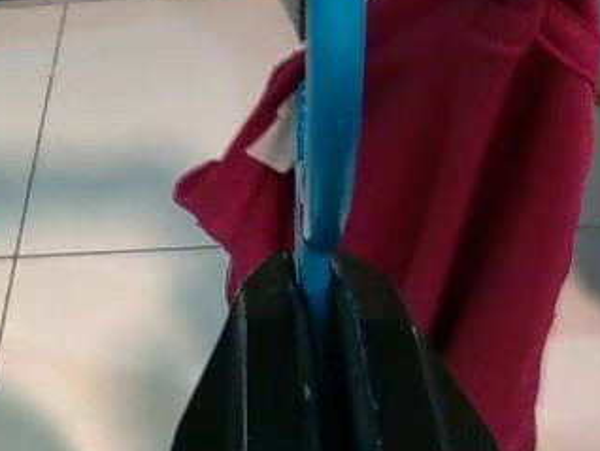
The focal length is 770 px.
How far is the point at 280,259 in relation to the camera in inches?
3.73

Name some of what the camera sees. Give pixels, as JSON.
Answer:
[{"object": "red garment", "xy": [493, 125]}]

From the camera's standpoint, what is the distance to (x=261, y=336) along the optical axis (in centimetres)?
8.1

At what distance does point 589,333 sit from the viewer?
93.0cm

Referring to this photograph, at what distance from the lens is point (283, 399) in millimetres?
74

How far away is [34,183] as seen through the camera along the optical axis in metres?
1.062

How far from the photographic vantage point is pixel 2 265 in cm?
99.8

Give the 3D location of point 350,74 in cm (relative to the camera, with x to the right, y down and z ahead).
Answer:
(0.5, -1.5, 7.4)

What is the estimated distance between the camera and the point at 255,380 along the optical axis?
0.248ft

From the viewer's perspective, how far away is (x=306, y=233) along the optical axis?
3.49 inches

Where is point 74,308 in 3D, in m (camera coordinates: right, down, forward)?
(-0.288, 0.106, 0.969)
